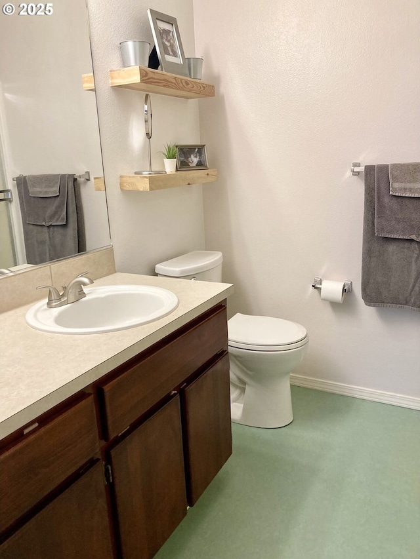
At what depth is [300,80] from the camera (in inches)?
89.7

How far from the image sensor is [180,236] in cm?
250

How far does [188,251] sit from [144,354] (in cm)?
134

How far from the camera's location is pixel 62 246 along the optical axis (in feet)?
5.74

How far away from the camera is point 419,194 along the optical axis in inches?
79.4

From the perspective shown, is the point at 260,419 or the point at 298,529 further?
the point at 260,419

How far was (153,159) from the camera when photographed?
7.29 feet

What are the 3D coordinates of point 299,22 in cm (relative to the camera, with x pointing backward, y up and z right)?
(-221, 122, 42)

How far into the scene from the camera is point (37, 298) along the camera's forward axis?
164 cm

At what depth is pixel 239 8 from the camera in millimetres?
2330

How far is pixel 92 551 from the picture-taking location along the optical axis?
3.74 ft

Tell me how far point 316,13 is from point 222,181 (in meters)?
0.92

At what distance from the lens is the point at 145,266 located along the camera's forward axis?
2.24m

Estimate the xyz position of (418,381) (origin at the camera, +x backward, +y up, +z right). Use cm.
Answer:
(-235, -52, 105)

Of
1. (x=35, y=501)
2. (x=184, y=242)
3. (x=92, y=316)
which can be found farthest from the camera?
(x=184, y=242)

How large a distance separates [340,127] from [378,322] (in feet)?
3.22

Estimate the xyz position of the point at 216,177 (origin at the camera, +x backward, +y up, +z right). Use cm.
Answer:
(-252, 55, 4)

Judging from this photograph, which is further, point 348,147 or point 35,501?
point 348,147

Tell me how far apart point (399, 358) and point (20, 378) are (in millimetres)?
1924

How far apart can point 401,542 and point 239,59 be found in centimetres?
223

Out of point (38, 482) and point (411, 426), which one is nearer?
point (38, 482)

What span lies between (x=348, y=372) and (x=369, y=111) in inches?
52.5

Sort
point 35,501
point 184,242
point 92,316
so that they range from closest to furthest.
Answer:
point 35,501, point 92,316, point 184,242
